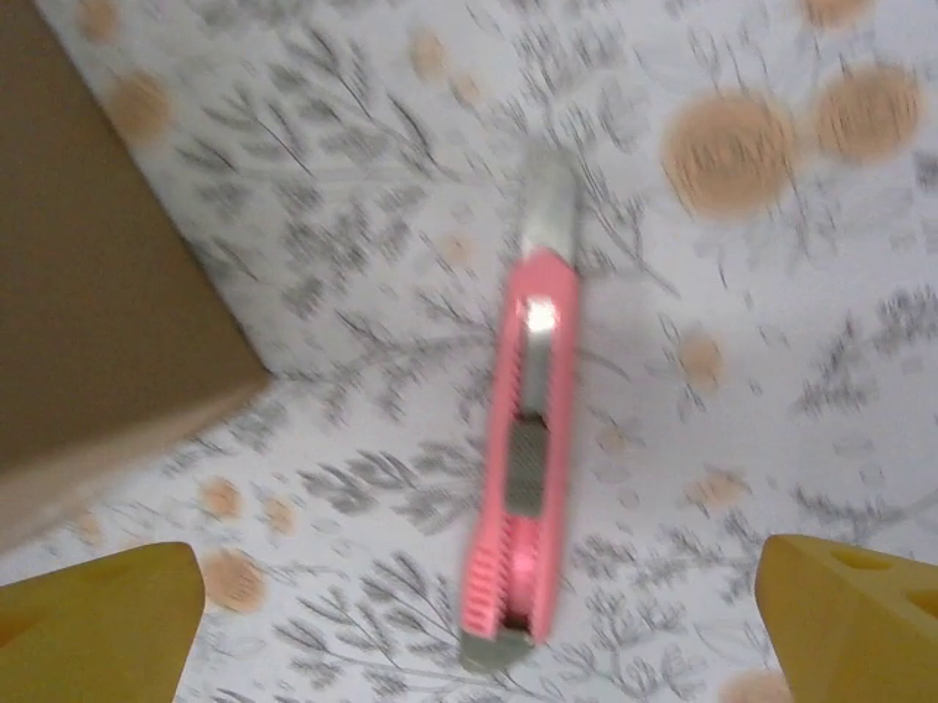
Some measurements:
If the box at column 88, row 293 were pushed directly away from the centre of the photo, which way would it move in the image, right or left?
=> left
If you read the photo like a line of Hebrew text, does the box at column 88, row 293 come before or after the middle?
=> after
